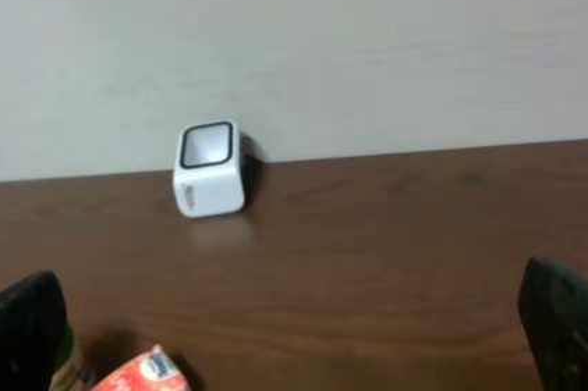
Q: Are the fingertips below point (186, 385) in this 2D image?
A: No.
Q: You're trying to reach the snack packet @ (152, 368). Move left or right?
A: Left.
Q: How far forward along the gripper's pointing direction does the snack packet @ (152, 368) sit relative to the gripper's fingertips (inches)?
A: 6.8in.
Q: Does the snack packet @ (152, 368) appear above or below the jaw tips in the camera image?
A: Below.
